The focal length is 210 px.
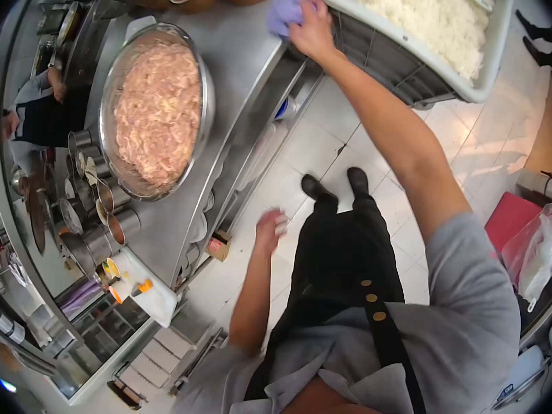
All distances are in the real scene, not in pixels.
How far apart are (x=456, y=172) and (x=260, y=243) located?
1.23m

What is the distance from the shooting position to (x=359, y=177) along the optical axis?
1.06 m

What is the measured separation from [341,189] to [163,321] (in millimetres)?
1219

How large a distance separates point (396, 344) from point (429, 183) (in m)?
0.18

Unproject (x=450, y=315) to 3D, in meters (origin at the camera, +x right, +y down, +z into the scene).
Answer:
(0.158, 0.100, 0.126)

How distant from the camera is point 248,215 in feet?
4.92

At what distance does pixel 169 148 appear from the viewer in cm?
37.6

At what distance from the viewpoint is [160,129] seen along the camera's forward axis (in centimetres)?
36.9

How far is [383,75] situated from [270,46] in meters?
0.34

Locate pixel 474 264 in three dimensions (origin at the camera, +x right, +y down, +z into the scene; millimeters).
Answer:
(185, 55, 129)

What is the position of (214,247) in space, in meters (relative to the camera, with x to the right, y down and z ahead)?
(-0.379, 0.251, 1.262)

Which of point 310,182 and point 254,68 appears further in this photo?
point 310,182

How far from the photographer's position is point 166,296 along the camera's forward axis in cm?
72.8

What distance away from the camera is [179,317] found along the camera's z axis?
2291 mm

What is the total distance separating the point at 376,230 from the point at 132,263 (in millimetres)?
925

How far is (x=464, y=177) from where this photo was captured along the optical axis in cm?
94.0

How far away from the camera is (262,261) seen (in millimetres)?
507

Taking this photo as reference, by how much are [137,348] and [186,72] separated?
2.03 metres

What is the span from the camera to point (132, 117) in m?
0.37
